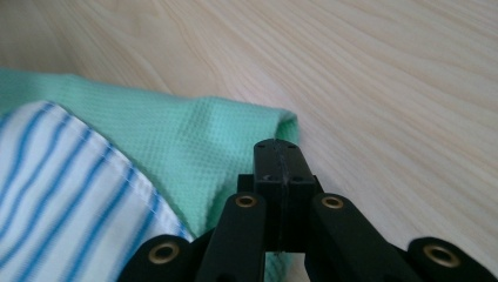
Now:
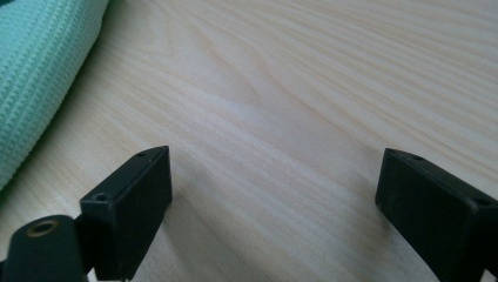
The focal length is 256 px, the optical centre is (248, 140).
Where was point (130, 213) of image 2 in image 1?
on the gripper
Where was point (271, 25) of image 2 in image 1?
[379, 156]
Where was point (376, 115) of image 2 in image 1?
out of view
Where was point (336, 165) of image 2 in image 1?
out of view
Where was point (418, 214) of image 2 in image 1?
on the gripper
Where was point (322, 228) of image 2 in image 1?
out of view
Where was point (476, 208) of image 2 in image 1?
on the gripper
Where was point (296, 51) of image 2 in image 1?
[408, 202]
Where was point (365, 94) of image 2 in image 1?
out of view
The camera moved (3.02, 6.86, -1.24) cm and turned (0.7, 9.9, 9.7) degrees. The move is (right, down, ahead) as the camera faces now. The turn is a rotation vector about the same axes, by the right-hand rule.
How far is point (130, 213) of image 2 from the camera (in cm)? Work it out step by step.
In image 1: it moves with the camera, so can't triangulate
Estimated depth ~ 6.2 cm
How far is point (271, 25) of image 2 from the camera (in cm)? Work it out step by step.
In image 1: (379, 156)
Lens distortion: small
Without the rotation = (379, 156) rotated by (-0.7, -9.9, -9.7) degrees = (328, 141)
Shift in y = 141 - 25 = 116 px
Pixels from centre = 141 - 140 = 1 px
Depth = (focal length * move down - pixels from centre * move ahead) / shift = (256 * 6.86 - 1 * (-1.24)) / 116 = (1756.16 - (-1.24)) / 116 = 1757.4 / 116 = 15.2 cm
